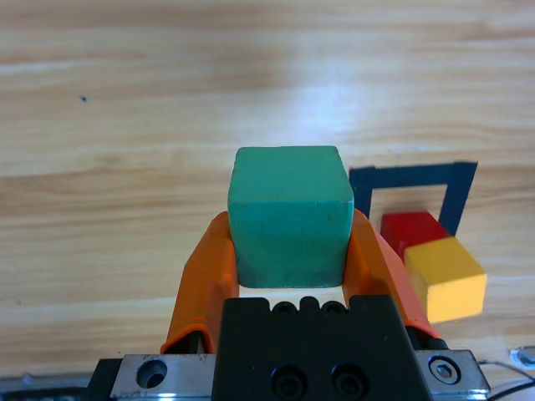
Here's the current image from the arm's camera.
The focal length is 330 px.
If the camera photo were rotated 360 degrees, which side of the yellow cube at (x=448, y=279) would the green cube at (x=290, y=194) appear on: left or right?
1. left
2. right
1.
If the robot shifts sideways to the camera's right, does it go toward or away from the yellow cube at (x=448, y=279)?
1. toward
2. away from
1.
